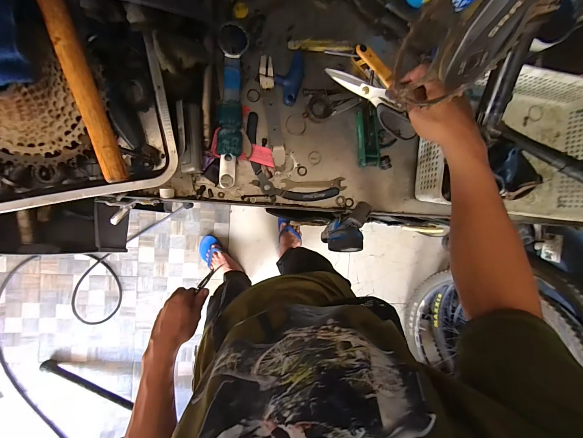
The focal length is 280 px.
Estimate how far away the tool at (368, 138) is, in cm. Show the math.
Edges: (366, 102), (370, 166)
Physical span parallel to the image plane ≈ 11.6 cm
Span in the image = √((370 − 366)² + (166 − 102)²) = 64 px
Depth = focal length × physical span ÷ span in the image = 280 × 11.6 ÷ 64 = 50.8 cm
